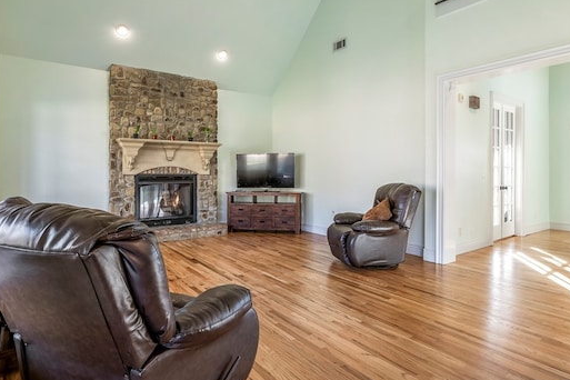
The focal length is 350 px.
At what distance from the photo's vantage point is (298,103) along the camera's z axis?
6.89 m

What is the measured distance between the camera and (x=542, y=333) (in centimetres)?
260

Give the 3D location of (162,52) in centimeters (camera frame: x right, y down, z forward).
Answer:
(-213, -239, 582)

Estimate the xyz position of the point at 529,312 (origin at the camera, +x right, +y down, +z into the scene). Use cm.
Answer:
(200, 100, 297)

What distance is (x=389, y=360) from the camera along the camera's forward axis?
2212 mm

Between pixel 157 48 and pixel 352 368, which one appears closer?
pixel 352 368

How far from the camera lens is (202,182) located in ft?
22.0

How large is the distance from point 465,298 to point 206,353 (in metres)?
2.69

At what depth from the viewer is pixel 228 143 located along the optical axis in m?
7.17

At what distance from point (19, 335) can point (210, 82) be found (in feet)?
19.5

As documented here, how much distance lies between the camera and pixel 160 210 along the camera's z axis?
6261 mm

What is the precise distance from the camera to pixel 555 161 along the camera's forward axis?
7.02 meters

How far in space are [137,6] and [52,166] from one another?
2800 mm

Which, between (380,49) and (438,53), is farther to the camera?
(380,49)

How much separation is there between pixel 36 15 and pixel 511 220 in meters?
8.27

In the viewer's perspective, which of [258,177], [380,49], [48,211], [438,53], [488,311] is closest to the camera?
[48,211]

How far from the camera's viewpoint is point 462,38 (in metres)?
4.09

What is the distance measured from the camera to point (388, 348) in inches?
93.0

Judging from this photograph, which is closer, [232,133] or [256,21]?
[256,21]

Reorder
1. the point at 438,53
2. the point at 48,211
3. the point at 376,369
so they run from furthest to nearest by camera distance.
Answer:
the point at 438,53
the point at 376,369
the point at 48,211

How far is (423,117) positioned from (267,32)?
3.37m

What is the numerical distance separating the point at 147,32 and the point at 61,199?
3.01 m

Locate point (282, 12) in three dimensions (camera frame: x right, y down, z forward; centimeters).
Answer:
(-5, -319, 605)
